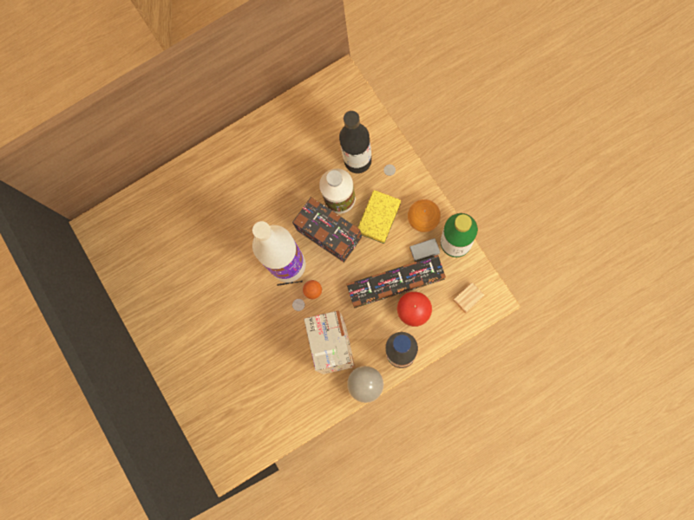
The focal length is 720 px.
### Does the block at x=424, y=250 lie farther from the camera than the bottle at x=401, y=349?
Yes

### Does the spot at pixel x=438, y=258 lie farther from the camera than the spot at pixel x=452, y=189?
No

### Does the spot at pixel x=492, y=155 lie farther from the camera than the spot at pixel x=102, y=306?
Yes

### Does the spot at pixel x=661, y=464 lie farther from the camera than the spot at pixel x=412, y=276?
Yes

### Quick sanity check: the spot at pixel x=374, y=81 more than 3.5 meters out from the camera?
No

